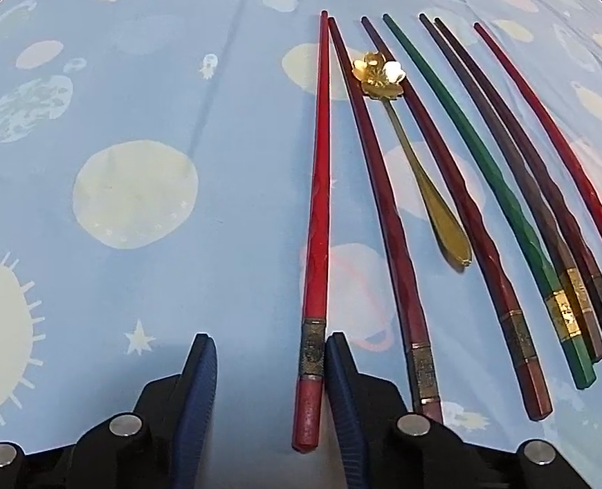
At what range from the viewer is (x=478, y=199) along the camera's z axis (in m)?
0.170

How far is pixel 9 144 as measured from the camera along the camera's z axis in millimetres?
158

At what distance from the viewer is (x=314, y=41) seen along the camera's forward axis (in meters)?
0.218

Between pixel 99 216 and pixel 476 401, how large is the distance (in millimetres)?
146

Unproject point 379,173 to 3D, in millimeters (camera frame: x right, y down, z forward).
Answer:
(32, -28, 168)

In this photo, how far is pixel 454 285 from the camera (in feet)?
0.479

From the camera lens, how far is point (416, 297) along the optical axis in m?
0.140

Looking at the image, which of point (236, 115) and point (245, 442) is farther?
point (236, 115)

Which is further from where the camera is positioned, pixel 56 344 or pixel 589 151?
pixel 589 151

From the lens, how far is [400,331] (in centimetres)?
13.5

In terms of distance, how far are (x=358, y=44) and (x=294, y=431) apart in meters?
0.202

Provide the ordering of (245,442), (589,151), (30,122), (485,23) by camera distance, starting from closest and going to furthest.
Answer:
(245,442) < (30,122) < (589,151) < (485,23)

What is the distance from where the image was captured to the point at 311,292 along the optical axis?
5.38 inches

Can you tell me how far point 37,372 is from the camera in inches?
4.39

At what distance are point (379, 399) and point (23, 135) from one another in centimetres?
18.2

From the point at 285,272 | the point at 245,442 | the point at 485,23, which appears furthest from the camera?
the point at 485,23

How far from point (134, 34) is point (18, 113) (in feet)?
0.269

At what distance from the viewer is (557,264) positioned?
156 mm

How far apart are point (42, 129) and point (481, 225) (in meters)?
0.195

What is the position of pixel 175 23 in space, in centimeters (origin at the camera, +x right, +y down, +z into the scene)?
(-7.2, -13.0, 21.8)

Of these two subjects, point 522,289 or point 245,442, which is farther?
point 522,289

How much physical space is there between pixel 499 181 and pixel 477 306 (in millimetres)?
64

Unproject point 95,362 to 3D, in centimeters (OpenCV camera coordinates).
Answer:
(-6.3, 3.7, 11.7)
